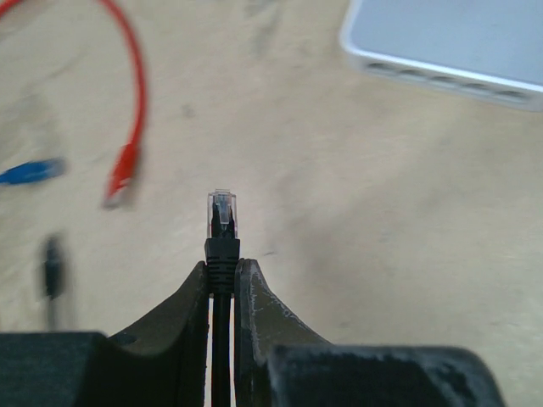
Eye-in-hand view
**Question:** What's the camera's distance to the surface at column 467, row 220?
a: 18.0 cm
b: 45.0 cm
c: 11.4 cm
d: 28.5 cm
**Answer:** a

**Question:** What's the depth to the surface at column 445, row 70?
a: 35.7 cm
b: 75.1 cm
c: 17.0 cm
**Answer:** c

**Question:** the depth at the surface at column 308, row 183?
a: 20.2 cm
b: 11.6 cm
**Answer:** a

**Question:** Can you tell me which is farther away, the surface at column 120, row 48 or the surface at column 316, row 84?
a: the surface at column 316, row 84
b: the surface at column 120, row 48
**Answer:** b

